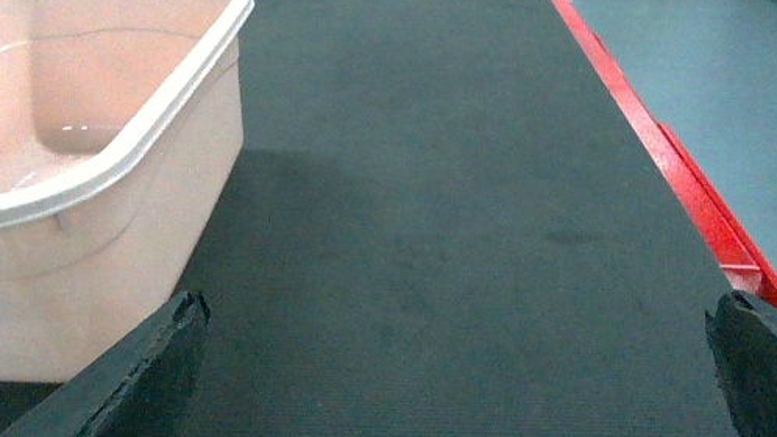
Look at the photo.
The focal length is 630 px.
Input: How far sideways must you move the gripper to be aligned with the box @ (46, 250)? Use cm.
Output: 16.4 cm to the left
Input: Distance from the jaw tips to the box @ (46, 250) along the approach axis? Use cm.
Output: about 13.7 cm
